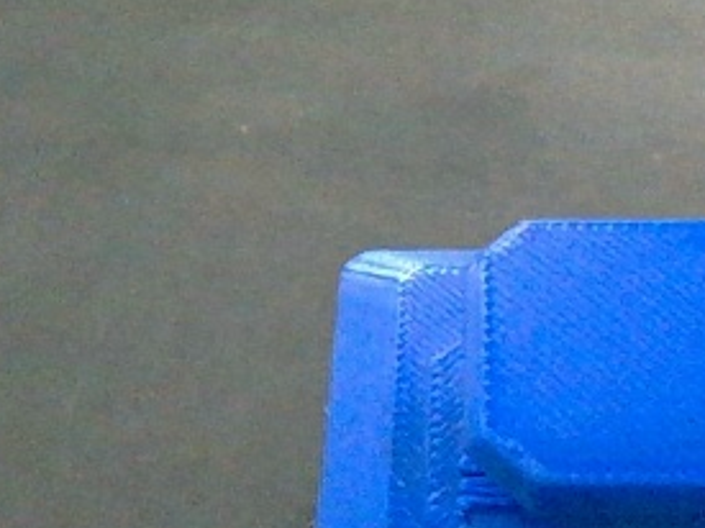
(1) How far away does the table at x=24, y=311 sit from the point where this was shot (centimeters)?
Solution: 54.6 centimeters
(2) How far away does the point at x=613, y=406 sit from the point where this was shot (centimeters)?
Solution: 6.5 centimeters
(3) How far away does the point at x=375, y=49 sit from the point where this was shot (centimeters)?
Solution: 84.8 centimeters
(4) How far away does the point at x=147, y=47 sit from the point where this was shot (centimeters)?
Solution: 83.4 centimeters
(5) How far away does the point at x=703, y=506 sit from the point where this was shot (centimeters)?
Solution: 6.2 centimeters
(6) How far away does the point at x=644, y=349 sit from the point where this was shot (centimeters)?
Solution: 6.8 centimeters
